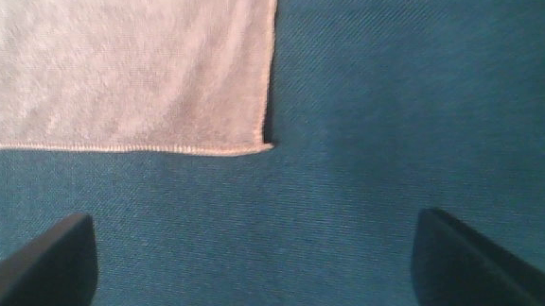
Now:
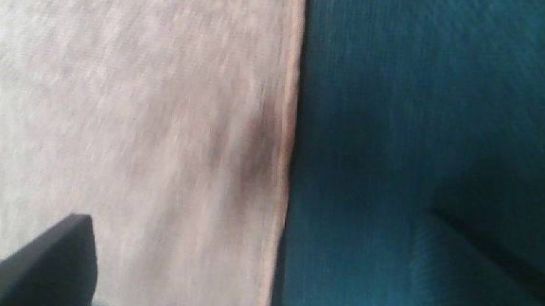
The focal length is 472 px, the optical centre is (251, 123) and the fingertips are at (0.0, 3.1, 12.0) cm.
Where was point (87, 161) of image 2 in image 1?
[136, 50]
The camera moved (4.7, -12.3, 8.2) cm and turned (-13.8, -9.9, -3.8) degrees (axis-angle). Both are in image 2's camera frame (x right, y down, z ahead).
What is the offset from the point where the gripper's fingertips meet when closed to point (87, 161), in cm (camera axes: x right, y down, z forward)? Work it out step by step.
In image 1: (136, 50)
Lens distortion: small
With the camera's turn undone = (136, 50) rotated by (13.8, 9.9, 3.8) degrees = (224, -75)
Parallax in y = -75 - 161 = -236 px
Pixels from centre = -75 - 123 = -198 px
Depth = (focal length · move down - pixels from centre · move ahead) / parallax = (472 · (-12.3) - (-198) · 8.2) / (-236) = (-5805.6 - (-1623.6)) / (-236) = -4182 / (-236) = 17.7 cm
Right of the camera = (x - centre x) · depth / focal length = (87 - 251) · 17.7 / 472 = -6.1 cm
Down from the camera = (y - centre y) · depth / focal length = (161 - 123) · 17.7 / 472 = 1.4 cm
Offset = (right, down, depth) - fingertips = (-6.1, 1.4, 17.7) - (0.0, 3.1, 12.0) = (-6.1, -1.7, 5.7) cm
Is that point where the fingertips would close? no
